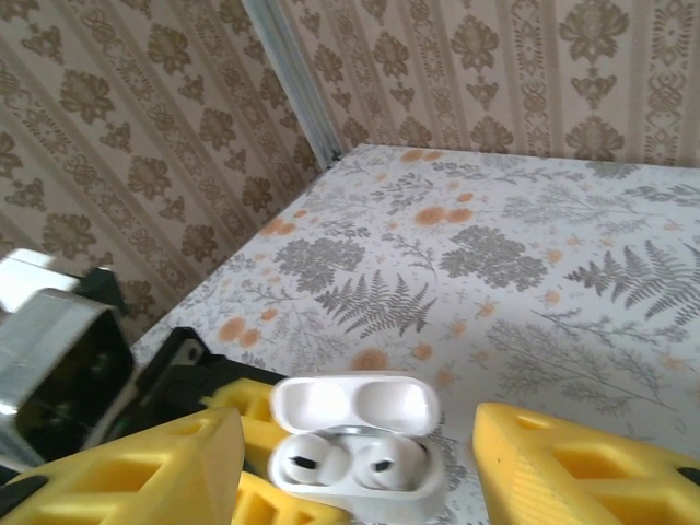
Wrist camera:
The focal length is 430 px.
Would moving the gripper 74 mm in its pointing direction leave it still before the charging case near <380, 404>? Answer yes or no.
no
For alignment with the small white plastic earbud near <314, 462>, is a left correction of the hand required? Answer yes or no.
yes
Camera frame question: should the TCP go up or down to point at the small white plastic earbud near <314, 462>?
down
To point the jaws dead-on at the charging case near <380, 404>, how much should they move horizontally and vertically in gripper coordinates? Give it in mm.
8 mm right, 33 mm down
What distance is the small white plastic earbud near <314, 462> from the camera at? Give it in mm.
140 mm
